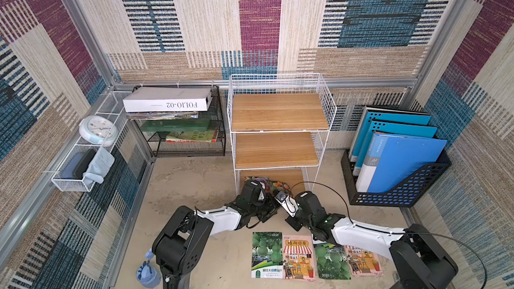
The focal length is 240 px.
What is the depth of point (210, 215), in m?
0.59
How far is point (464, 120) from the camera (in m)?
0.77
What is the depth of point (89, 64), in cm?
83.9
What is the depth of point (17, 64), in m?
0.58
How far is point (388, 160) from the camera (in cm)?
89.6
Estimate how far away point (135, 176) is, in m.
1.14
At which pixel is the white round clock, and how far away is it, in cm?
(98, 130), 76.0 cm
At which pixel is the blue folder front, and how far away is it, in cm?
(391, 160), 88.9 cm
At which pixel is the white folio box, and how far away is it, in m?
(144, 98), 0.808 m
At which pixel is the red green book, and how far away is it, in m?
(203, 136), 1.028 m
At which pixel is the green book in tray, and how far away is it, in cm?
(201, 124), 103.3 cm
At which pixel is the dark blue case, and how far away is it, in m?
(78, 163), 0.663 m
